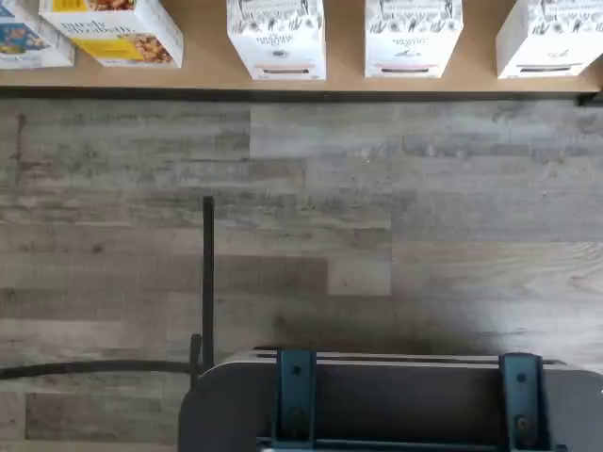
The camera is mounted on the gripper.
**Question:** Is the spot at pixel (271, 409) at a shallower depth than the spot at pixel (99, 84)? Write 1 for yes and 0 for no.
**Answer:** 1

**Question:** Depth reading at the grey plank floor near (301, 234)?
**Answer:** 96.7 centimetres, roughly.

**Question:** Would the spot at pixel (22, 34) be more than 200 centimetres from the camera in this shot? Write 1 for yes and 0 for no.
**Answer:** 0

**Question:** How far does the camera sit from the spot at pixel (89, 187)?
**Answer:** That's 100.8 centimetres.

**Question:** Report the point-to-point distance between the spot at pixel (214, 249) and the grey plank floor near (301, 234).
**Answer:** Looks like 15.4 centimetres.

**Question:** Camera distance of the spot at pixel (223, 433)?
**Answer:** The camera is 63.0 centimetres from the spot at pixel (223, 433).

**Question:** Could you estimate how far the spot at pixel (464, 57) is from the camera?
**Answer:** The camera is 89.6 centimetres from the spot at pixel (464, 57).

